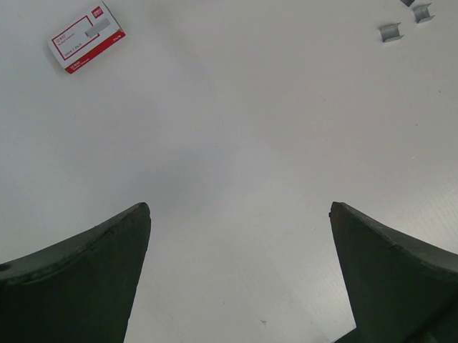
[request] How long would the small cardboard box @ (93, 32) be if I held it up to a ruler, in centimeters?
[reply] approx. 6.8 cm
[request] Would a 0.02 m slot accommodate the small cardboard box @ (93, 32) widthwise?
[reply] no
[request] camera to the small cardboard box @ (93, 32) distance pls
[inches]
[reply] approx. 11.7 in
